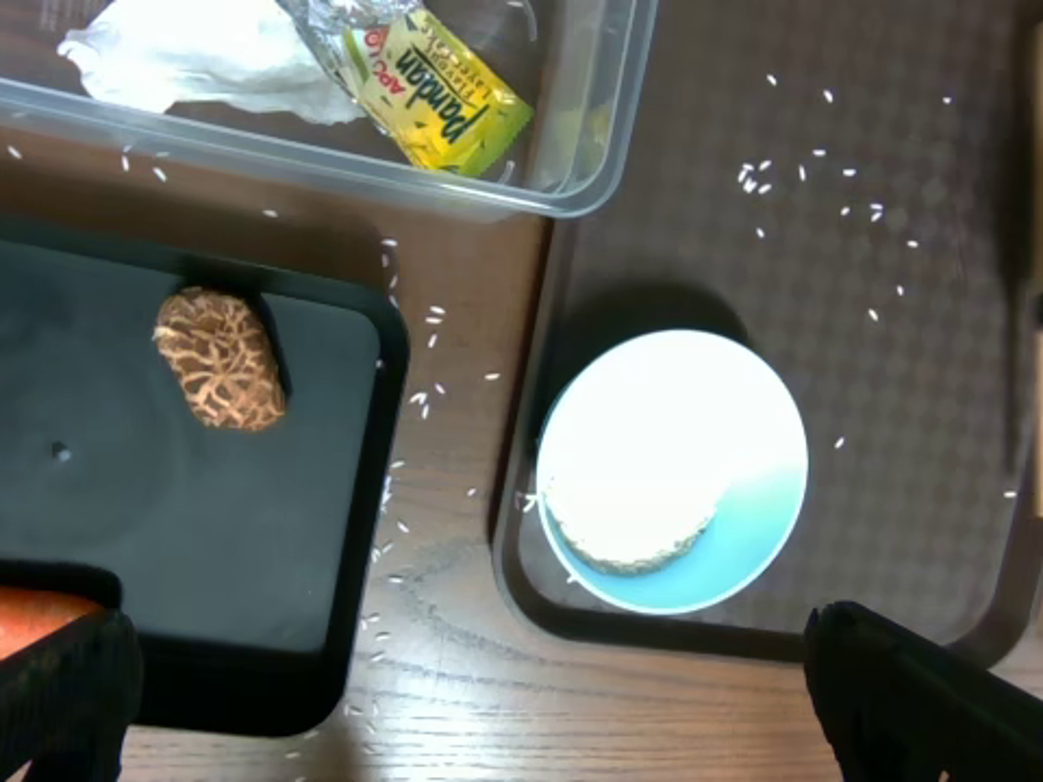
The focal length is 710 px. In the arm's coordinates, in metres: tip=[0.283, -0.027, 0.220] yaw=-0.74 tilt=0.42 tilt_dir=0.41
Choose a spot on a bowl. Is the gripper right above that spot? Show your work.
Bowl: pixel (679, 405)
Where the gripper would land: (381, 433)
Offset right in the image ≈ 0.134 m
Offset up in the image ≈ 0.012 m
Image right, in the arm's axes = (cos(yaw), sin(yaw)) = (cos(-0.74), sin(-0.74)) = (0.738, -0.674)
Image up, in the arm's axes = (-sin(yaw), cos(yaw)) = (0.674, 0.738)
Move = offset right * image right + offset up * image up = 0.134 * (0.738, -0.674) + 0.012 * (0.674, 0.738) = (0.107, -0.081) m
New position = tip + move = (0.283, -0.027) + (0.107, -0.081) = (0.390, -0.108) m
Distance to move = sqrt(0.107^2 + (-0.081)^2) = 0.134 m
Lined up (within 0.02 m)? 0.134 >= 0.02, so no
